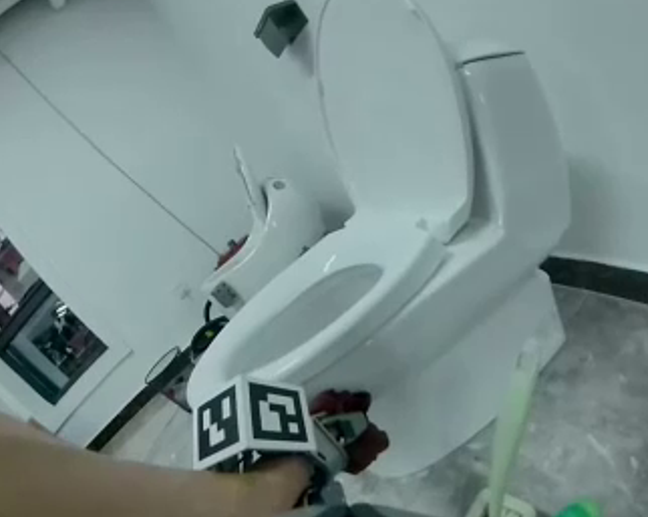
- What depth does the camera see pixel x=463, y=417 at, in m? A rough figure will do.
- 0.49 m
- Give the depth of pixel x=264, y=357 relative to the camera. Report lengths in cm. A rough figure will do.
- 53 cm
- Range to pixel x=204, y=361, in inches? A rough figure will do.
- 20 in
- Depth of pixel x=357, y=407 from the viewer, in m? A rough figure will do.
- 0.32 m
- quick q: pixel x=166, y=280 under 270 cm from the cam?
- yes
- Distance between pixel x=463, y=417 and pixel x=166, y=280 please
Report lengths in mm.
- 1941 mm
